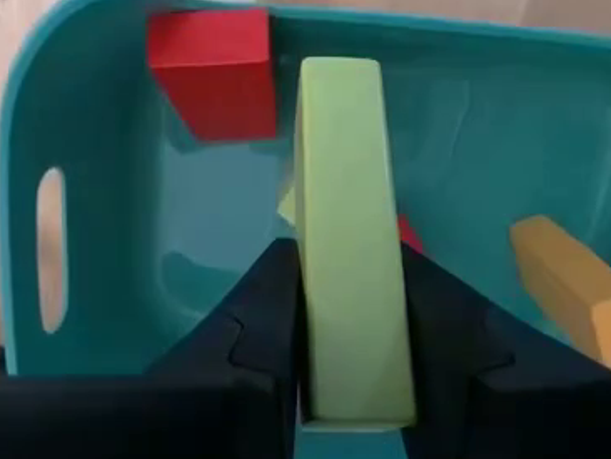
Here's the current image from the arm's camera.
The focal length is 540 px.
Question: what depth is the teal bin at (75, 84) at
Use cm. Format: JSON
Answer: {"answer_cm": 14}

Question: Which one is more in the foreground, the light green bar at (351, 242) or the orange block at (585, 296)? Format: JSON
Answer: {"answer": "light green bar"}

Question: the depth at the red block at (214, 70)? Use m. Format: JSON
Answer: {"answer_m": 0.14}

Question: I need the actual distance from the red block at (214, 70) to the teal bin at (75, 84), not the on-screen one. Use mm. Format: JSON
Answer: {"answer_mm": 37}

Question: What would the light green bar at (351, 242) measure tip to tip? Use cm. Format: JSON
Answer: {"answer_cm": 6}

